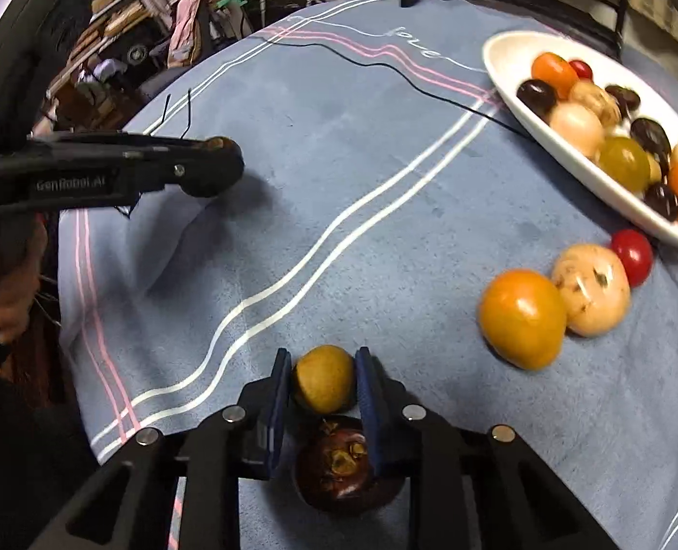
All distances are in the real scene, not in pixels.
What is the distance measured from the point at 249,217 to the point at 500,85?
0.183 metres

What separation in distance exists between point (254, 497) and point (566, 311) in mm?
158

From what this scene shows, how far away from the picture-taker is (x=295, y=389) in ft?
0.360

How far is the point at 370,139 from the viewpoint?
0.184 m

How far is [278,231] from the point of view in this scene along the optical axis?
0.165 metres

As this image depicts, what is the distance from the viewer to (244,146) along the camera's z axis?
0.681 ft

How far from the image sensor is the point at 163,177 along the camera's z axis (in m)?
0.109

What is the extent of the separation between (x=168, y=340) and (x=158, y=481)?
0.115 meters

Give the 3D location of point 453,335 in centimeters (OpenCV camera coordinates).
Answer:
(5.1, 2.6, 12.2)

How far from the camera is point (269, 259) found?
15.8 centimetres

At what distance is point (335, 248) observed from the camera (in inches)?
6.00

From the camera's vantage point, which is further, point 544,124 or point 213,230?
point 213,230

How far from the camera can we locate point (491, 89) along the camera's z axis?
188 millimetres

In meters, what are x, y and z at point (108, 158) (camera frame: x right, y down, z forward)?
(-0.077, -0.040, 0.072)

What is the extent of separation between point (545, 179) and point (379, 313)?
0.137m

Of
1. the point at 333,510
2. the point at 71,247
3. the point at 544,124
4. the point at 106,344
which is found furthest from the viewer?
the point at 71,247

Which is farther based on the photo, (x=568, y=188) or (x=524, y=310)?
(x=568, y=188)

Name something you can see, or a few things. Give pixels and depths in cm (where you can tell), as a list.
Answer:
- orange fruit (522, 319): 9.3 cm
- small yellow fruit (323, 377): 10.5 cm
- red fruit (631, 257)
- beige fruit (591, 295)
- white oval dish (503, 58): 17.4 cm
